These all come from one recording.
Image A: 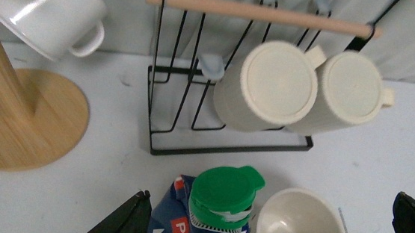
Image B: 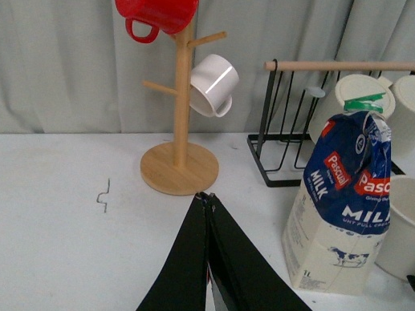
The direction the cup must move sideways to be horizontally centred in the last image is left.
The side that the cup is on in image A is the left.
